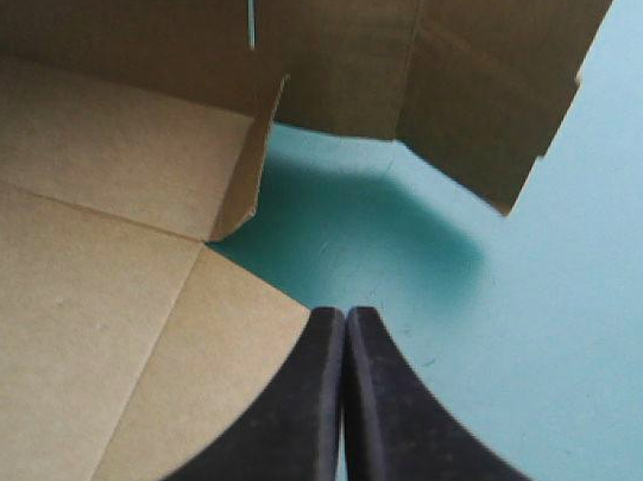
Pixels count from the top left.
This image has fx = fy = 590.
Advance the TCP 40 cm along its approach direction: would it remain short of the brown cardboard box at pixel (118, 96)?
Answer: No
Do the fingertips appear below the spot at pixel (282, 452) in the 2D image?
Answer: No
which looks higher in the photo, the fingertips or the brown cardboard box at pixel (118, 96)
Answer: The brown cardboard box at pixel (118, 96)
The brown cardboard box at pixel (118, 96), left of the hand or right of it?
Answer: Left
